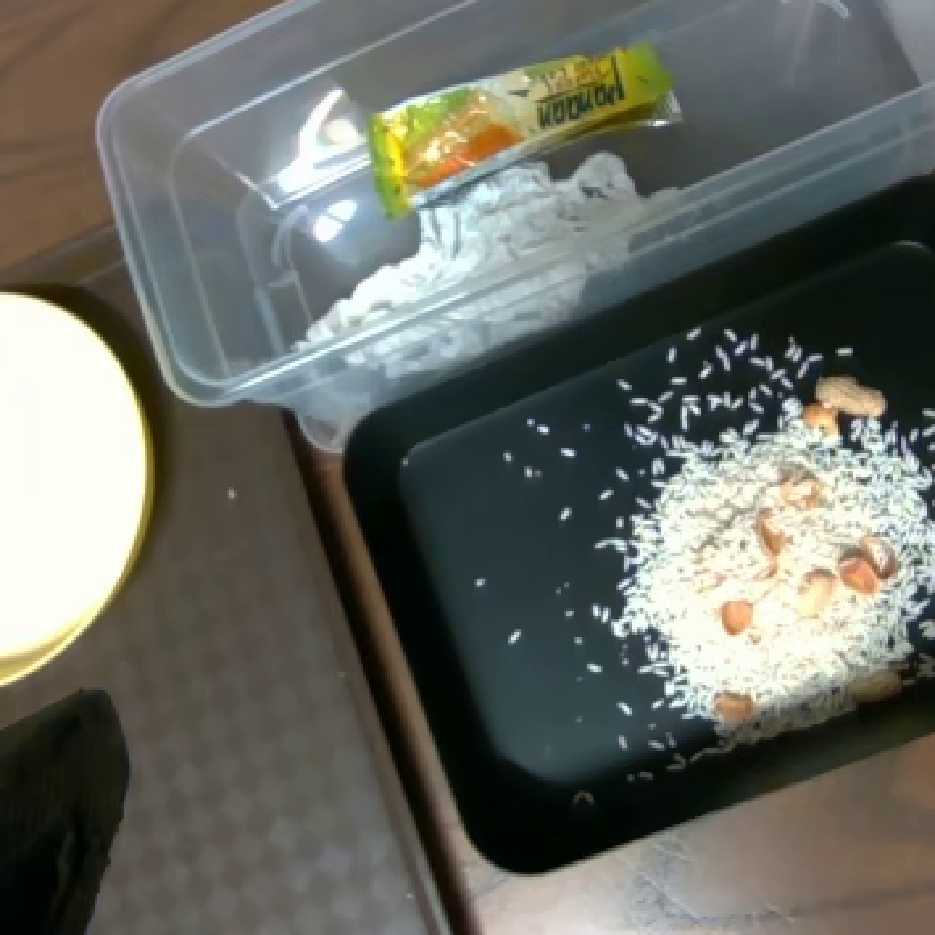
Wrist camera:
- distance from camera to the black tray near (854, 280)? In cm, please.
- 35.9cm.
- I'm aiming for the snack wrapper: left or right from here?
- Left.
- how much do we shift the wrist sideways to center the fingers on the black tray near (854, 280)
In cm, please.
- Right 13.3cm.
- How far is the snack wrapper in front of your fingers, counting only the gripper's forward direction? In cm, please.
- 31.9cm.
